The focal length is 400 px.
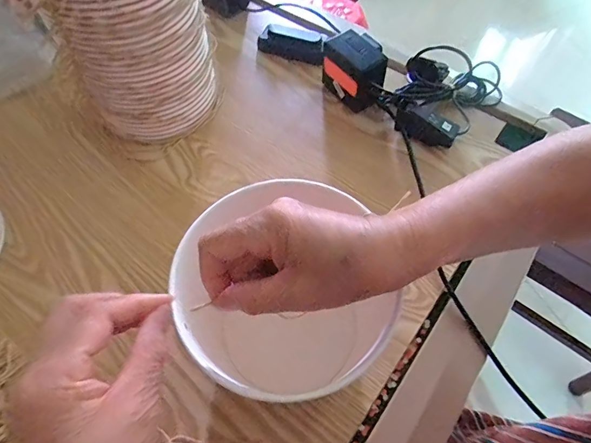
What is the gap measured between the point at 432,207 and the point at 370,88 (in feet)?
1.004

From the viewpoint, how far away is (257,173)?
1.615ft

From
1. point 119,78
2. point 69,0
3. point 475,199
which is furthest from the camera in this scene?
point 119,78

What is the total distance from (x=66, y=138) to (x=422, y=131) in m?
0.459

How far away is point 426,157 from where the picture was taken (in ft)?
1.631

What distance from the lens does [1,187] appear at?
48.0 cm

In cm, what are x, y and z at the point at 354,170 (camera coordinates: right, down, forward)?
(7.3, -6.3, 49.4)

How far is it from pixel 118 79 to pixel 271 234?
0.319 m

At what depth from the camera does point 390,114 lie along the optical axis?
1.671 ft

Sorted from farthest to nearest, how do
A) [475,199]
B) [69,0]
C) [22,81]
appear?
[22,81] > [69,0] > [475,199]

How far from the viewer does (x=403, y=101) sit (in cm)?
49.5

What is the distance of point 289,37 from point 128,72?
25.6 centimetres

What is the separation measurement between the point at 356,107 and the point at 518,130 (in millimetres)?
226

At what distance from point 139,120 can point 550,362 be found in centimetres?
123.4

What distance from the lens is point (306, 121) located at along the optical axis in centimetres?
53.7

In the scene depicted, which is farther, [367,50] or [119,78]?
[367,50]

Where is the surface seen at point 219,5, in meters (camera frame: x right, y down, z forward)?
(-0.119, -0.341, 0.628)

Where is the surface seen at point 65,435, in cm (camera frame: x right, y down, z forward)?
(-10.1, 9.4, 17.4)

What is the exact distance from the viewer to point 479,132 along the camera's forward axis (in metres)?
0.523

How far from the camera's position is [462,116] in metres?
0.518

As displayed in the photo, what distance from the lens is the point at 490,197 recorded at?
0.789 ft

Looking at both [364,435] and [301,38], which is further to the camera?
[301,38]

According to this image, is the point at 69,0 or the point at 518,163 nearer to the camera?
the point at 518,163
